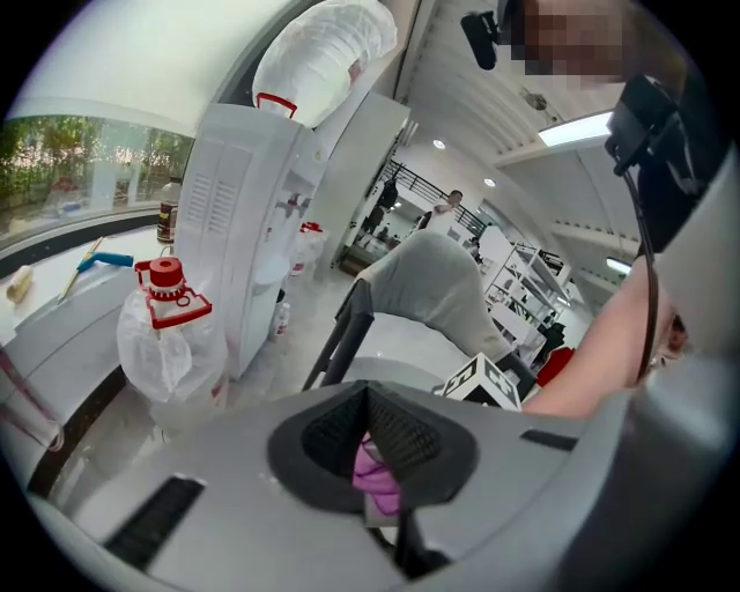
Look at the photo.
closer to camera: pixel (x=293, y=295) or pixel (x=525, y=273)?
pixel (x=293, y=295)
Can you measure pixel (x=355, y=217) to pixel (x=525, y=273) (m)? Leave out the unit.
3.04
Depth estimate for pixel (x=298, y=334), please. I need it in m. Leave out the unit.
0.99
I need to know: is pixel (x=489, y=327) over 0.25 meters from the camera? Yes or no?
Yes.
